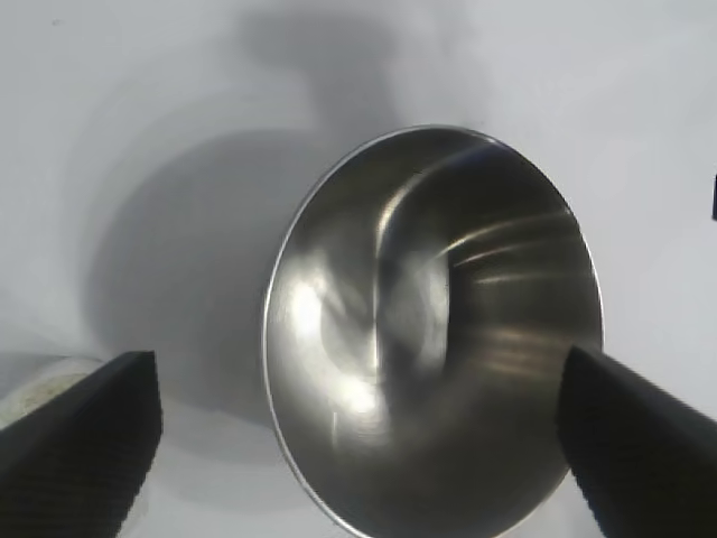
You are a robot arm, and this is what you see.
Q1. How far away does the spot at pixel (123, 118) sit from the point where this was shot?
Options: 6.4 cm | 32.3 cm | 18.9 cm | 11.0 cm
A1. 32.3 cm

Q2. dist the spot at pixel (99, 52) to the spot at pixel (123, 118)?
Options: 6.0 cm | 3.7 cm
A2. 3.7 cm

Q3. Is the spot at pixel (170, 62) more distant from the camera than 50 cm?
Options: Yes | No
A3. No

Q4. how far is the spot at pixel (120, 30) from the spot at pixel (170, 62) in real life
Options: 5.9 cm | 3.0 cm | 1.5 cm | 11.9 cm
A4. 3.0 cm

